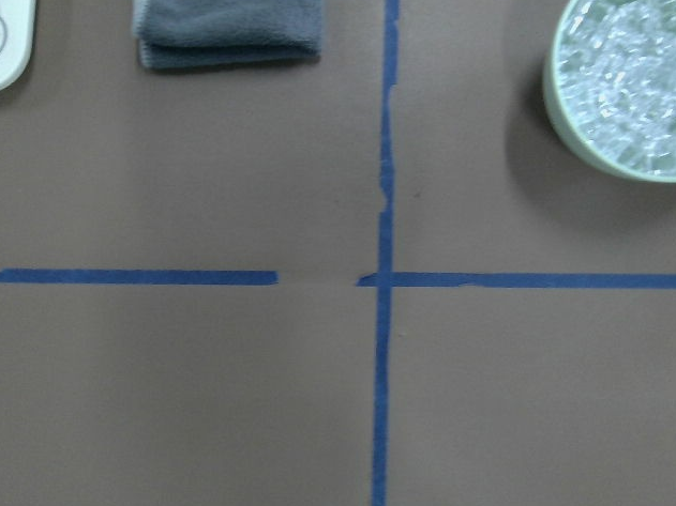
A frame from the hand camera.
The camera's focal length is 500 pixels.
What's the distance to point 48,291 from the camera position? Measure in metres. 0.334 m
What's the distance to point 493,228 from the camera position? Measure in metres. 0.336 m
What's the distance to point 536,398 from the camera position? Measure in metres. 0.334 m
What's the distance to point 81,214 from the camera position? Measure in metres. 0.335 m
What's the distance to point 587,121 from the camera position? Measure in metres. 0.301 m
What's the distance to point 240,157 from the camera position? Measure in metres. 0.337 m
What distance separates point 654,219 from the camera? Measure in metres. 0.337 m
If you measured straight from point 493,228 to point 48,291 with a ruler, what would you get? Measure in metres. 0.303 m
